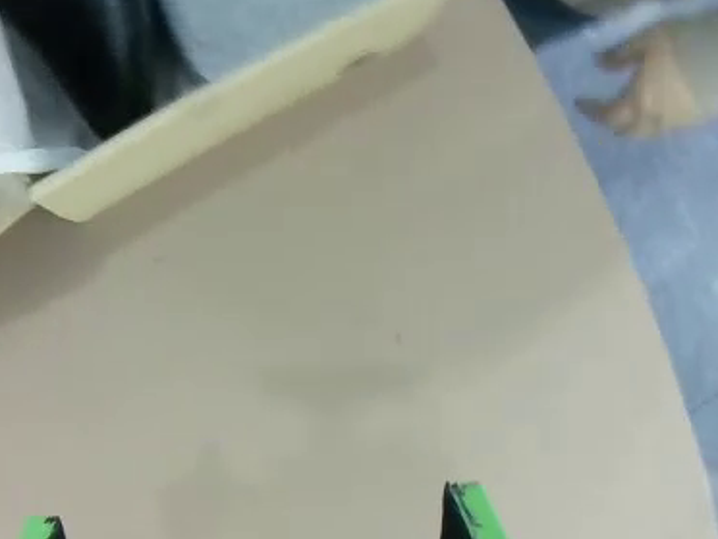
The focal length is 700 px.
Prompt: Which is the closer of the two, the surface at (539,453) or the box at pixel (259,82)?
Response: the box at pixel (259,82)

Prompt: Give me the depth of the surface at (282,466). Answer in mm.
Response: 383 millimeters

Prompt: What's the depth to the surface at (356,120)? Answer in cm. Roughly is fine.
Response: 39 centimeters

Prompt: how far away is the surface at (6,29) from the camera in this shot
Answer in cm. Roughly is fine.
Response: 30 centimeters

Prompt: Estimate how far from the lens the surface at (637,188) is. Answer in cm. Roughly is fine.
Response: 145 centimeters

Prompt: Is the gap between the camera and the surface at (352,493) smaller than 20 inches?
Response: yes

